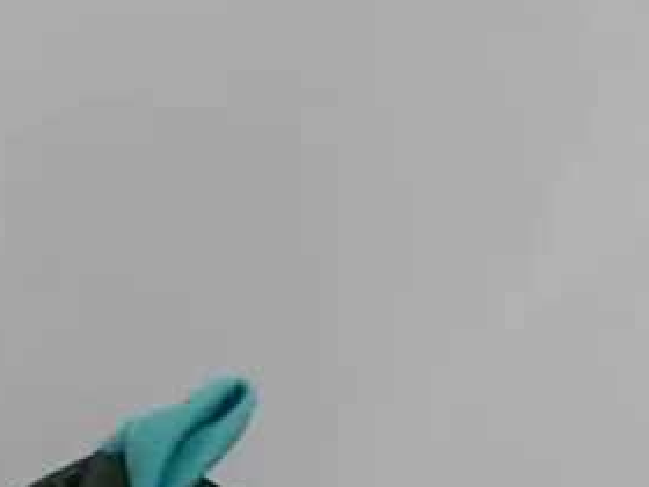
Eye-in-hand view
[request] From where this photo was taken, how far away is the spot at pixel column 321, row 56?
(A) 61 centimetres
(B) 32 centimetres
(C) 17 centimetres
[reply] (A) 61 centimetres
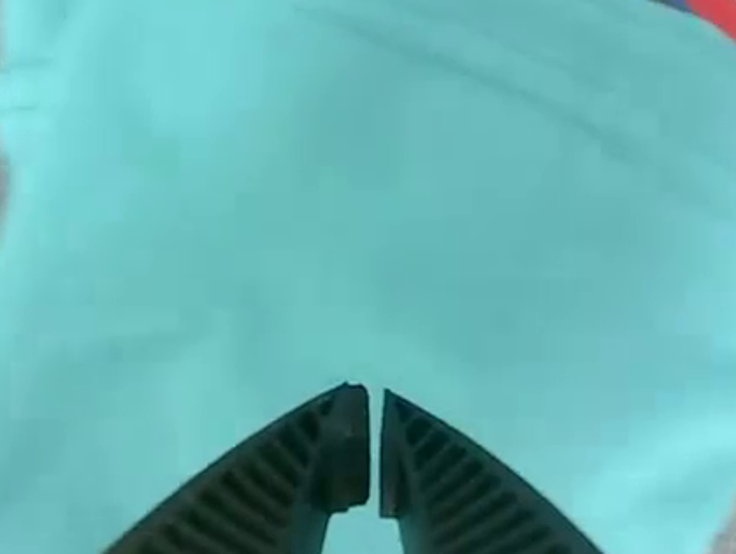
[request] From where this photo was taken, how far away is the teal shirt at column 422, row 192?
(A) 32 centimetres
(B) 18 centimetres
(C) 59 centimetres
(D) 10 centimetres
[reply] (B) 18 centimetres
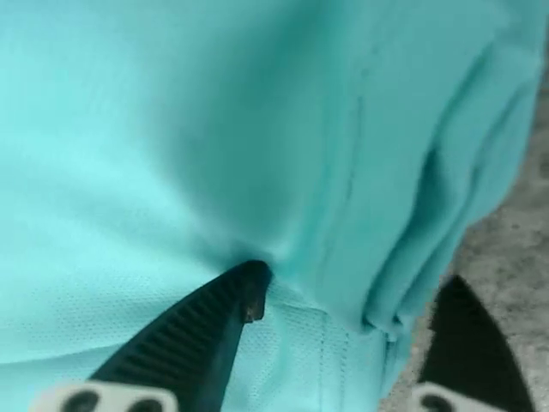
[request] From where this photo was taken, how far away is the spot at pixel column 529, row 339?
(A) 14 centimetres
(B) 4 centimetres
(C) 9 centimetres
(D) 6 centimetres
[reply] (A) 14 centimetres
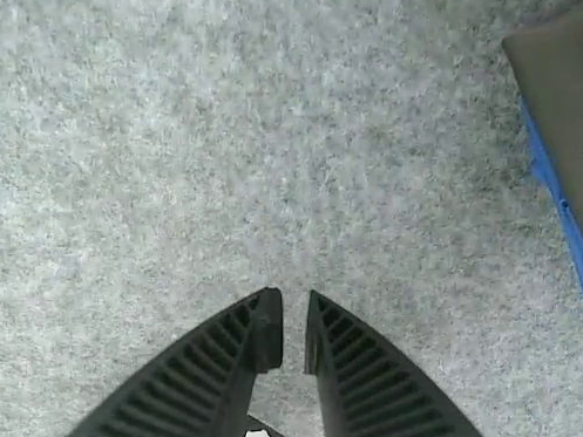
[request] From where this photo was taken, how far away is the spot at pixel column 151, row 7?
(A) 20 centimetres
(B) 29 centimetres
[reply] (A) 20 centimetres
